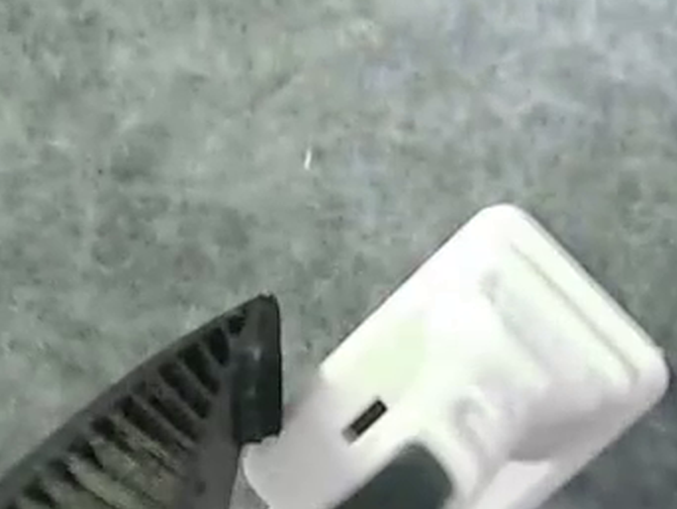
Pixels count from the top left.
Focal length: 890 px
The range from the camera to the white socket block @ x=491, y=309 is 109 mm.
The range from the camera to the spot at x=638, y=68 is 116 mm.
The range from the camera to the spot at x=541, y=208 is 121 mm.
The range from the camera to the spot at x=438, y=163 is 124 mm.
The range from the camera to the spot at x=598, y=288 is 116 mm.
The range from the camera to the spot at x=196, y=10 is 130 mm.
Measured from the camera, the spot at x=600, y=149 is 119 mm away.
